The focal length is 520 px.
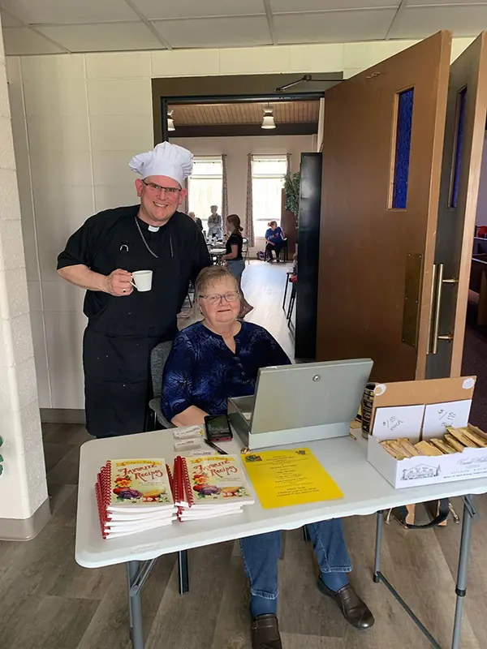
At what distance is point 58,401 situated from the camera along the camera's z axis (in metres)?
3.52

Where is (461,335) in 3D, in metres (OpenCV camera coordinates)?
(0.90, 0.05, 2.12)

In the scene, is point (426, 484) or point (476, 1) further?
point (476, 1)

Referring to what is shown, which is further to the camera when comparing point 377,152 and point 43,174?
point 43,174

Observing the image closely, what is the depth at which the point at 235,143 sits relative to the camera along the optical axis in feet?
45.2

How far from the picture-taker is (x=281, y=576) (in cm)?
206

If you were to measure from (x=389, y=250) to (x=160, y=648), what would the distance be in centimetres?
180

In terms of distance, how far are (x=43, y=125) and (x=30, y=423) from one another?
73.1 inches

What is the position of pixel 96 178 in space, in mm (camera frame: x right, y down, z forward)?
(-907, -897, 3172)

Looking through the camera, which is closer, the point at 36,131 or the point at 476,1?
the point at 476,1

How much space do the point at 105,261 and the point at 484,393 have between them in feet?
10.2

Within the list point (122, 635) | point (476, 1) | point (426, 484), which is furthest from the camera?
point (476, 1)

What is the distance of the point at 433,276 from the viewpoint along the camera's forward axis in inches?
80.4

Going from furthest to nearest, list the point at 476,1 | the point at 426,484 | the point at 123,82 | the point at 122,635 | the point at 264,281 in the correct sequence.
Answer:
1. the point at 264,281
2. the point at 123,82
3. the point at 476,1
4. the point at 122,635
5. the point at 426,484

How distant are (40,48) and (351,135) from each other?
1799 millimetres

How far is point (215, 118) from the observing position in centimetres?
1184

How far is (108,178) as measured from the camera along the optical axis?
3.16 metres

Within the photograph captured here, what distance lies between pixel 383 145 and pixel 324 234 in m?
0.74

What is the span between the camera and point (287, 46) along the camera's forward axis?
2898 millimetres

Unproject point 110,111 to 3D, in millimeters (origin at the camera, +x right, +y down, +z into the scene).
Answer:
(-795, -1276, 3086)

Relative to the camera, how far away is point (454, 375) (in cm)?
212

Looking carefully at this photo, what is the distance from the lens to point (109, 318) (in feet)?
7.64

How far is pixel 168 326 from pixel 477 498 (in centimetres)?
181
